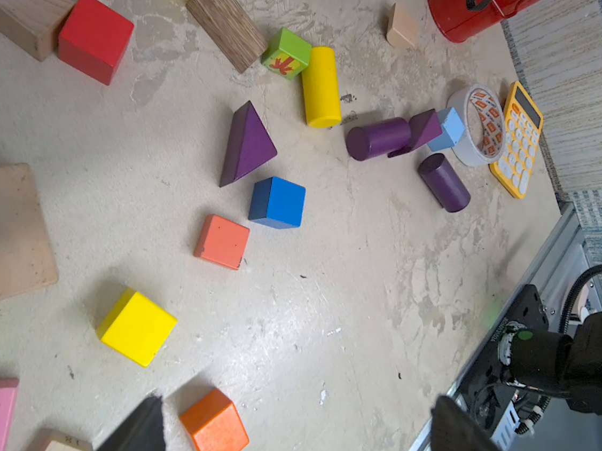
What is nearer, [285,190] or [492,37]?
[285,190]

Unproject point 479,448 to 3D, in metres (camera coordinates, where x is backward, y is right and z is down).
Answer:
(-0.075, 0.036, 0.042)

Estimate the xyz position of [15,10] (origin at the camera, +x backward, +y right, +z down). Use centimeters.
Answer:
(-17.5, -14.4, -10.2)

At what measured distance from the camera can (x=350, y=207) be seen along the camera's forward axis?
1.082 feet

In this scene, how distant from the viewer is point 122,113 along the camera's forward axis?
22.6 centimetres

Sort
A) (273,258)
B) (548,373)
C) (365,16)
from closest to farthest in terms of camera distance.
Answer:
(273,258) < (365,16) < (548,373)

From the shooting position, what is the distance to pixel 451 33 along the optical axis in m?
0.422

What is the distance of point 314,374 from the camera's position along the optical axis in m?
0.298

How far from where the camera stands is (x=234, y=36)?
25.7 centimetres

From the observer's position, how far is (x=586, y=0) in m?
0.473

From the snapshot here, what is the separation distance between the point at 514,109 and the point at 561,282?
262 millimetres

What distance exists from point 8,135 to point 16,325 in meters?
0.097

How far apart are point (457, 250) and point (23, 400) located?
0.401m

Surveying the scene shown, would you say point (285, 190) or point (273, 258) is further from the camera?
point (273, 258)

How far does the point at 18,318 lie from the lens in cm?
19.5

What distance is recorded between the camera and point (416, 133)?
35.3 cm

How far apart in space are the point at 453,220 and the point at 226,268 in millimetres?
280

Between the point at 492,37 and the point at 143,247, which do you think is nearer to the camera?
the point at 143,247

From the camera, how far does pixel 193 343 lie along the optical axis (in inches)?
9.67

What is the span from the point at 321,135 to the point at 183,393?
0.709 feet

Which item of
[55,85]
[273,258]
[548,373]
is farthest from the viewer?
[548,373]

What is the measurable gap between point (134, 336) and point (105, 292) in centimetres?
3.8

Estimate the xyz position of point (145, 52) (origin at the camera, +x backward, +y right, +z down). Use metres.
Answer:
(-0.235, -0.104, -0.110)
